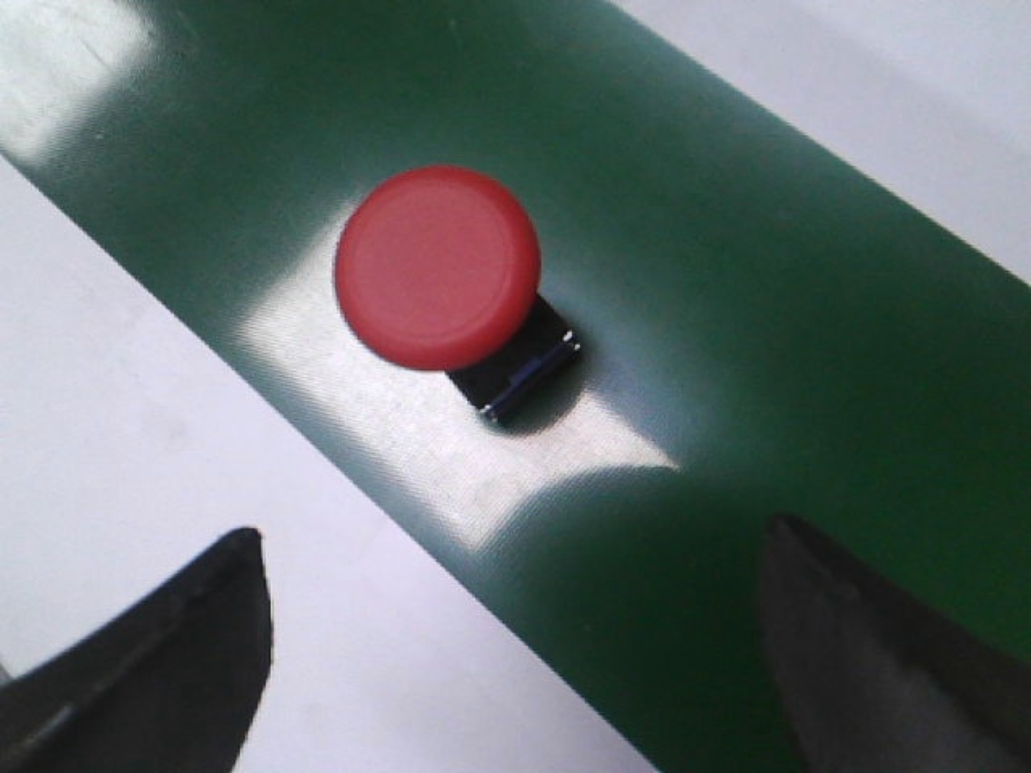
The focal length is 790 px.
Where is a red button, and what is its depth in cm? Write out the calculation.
Position in the image: (438, 253)
Edge pixels: (335, 268), (540, 268)
Span in pixels = 540 - 335 = 205 px
Physical span ≈ 3.6 cm
Depth = focal length × physical span / span in pixels = 790 × 3.6 / 205 = 13.9 cm
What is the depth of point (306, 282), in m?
0.223
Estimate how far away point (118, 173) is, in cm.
23.8
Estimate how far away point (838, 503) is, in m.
0.193
